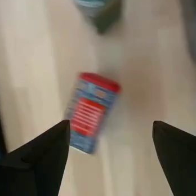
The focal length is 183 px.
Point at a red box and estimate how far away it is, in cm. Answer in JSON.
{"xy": [90, 112], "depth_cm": 18.9}
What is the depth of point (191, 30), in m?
0.223
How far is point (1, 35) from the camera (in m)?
0.266
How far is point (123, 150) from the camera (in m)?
0.258
